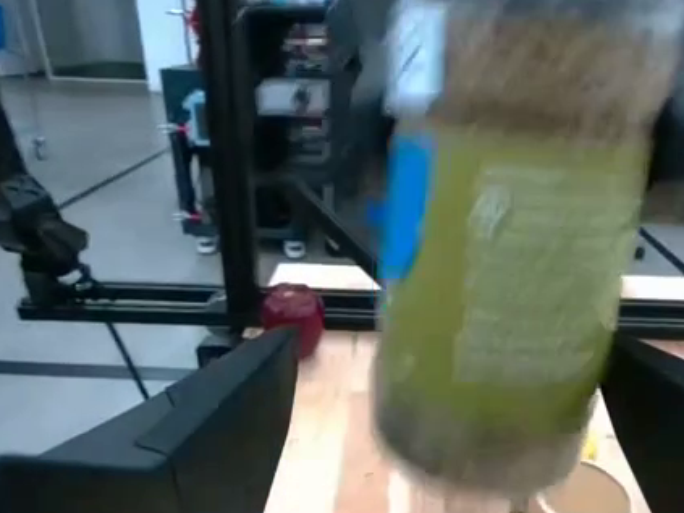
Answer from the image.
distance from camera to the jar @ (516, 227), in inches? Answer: Approximately 3.0 in
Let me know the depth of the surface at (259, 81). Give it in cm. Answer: Approximately 18.3 cm
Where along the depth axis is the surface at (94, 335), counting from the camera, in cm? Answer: Approximately 205.6 cm
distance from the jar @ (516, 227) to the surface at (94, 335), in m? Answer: Approximately 2.210 m
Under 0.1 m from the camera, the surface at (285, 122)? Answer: No
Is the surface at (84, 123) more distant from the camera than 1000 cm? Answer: No
